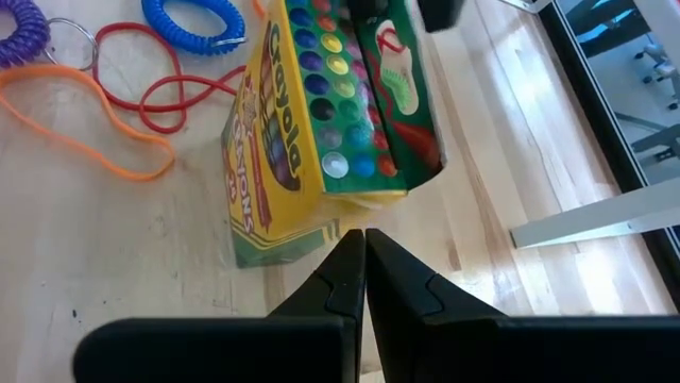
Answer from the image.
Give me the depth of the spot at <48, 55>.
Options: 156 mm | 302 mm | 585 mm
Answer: 156 mm
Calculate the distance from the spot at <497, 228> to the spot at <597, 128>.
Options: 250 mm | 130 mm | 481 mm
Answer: 250 mm
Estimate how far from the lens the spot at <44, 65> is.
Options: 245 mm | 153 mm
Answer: 153 mm
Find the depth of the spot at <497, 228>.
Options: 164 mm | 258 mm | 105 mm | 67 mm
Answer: 258 mm
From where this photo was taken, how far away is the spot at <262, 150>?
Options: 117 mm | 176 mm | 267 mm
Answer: 117 mm
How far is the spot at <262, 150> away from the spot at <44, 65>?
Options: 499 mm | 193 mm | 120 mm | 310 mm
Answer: 120 mm
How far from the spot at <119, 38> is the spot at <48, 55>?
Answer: 33 mm
